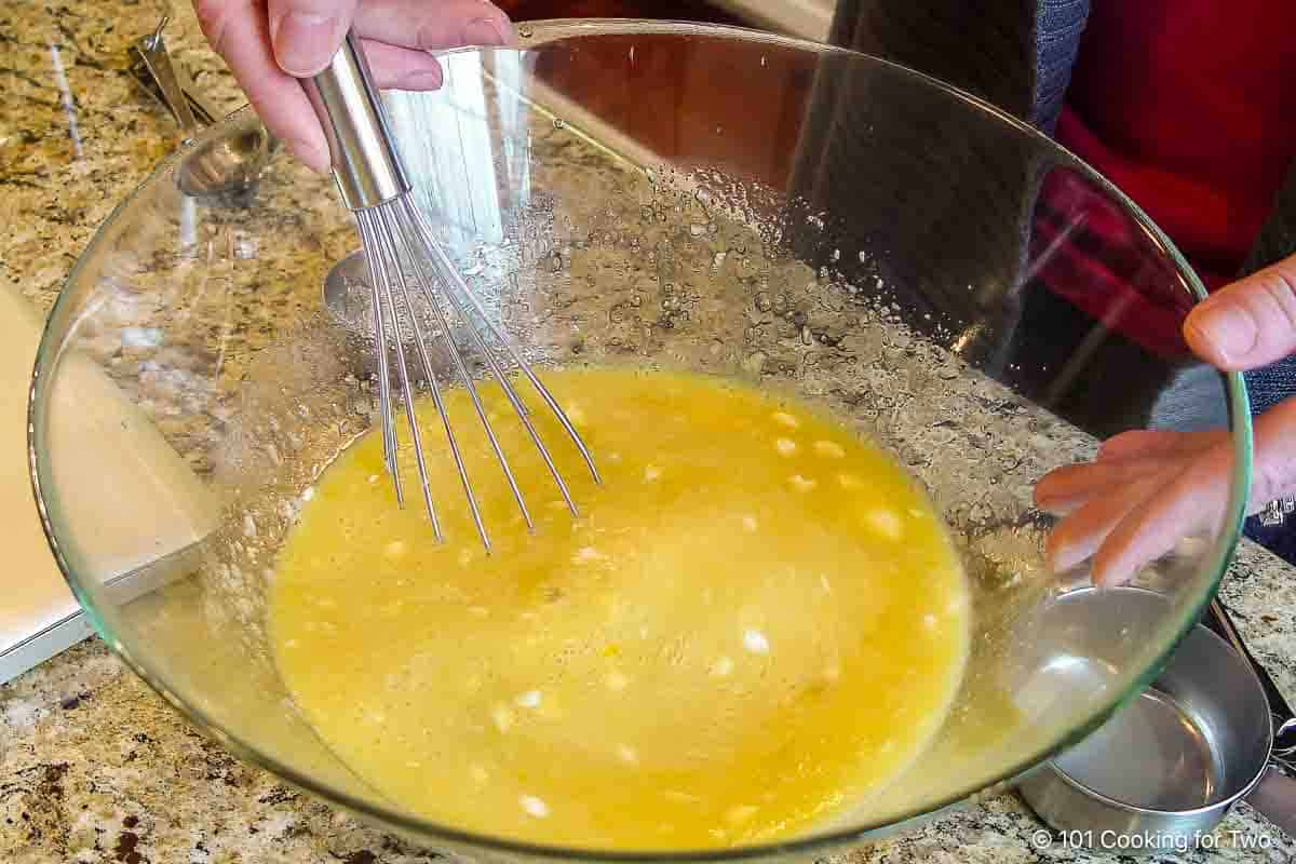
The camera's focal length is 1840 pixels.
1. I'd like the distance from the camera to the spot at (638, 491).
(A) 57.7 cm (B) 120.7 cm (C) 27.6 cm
A
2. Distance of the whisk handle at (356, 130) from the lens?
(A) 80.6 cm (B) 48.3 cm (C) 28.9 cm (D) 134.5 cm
B
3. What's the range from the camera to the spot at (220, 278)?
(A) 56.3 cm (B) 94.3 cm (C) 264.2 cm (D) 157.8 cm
A
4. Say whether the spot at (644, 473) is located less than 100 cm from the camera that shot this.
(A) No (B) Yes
B
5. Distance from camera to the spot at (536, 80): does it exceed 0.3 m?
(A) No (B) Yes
B
